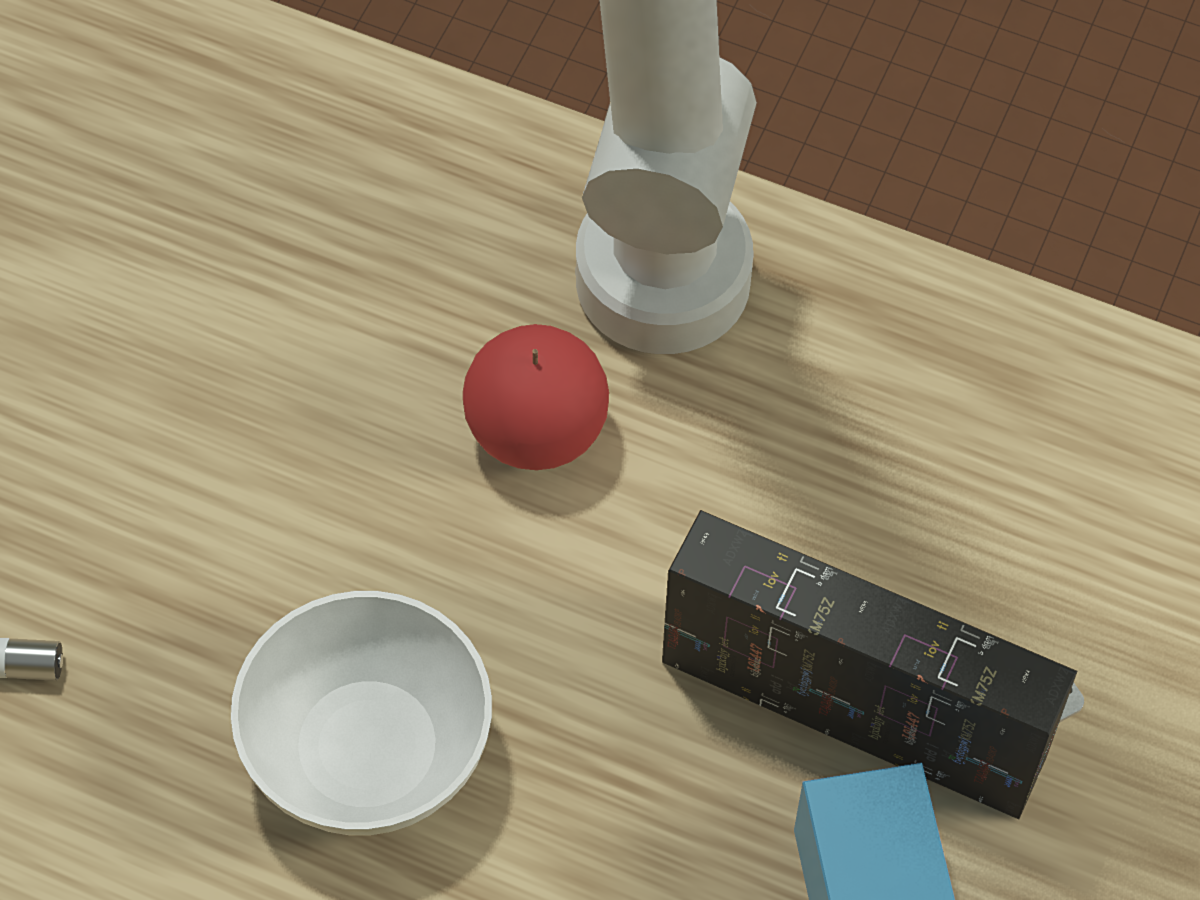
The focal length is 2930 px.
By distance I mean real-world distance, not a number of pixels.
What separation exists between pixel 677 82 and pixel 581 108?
1365 mm

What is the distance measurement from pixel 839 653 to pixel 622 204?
0.23 m

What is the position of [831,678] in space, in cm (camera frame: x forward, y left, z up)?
(128.4, -10.1, -10.0)

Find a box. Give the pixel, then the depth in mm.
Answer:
[862,663], 1258 mm

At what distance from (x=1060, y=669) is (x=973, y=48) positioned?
1495 millimetres

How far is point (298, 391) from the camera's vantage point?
142.1 cm

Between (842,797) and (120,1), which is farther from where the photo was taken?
(120,1)

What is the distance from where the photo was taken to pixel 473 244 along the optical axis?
4.803 feet

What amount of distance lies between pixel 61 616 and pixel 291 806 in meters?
0.17

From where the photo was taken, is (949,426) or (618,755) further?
(949,426)

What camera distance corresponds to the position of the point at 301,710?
4.367 feet

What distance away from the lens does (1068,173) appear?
2598 mm

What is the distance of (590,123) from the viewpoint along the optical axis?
1501 mm

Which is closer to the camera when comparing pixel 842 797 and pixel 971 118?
pixel 842 797

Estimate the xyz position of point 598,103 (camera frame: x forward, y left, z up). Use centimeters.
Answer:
(263.0, 0.1, 31.1)

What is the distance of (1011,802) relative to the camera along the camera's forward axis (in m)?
1.30

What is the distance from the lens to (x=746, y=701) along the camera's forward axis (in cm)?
134.3

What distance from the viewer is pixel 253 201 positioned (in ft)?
4.84

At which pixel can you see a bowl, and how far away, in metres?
[361, 712], 1.334 metres
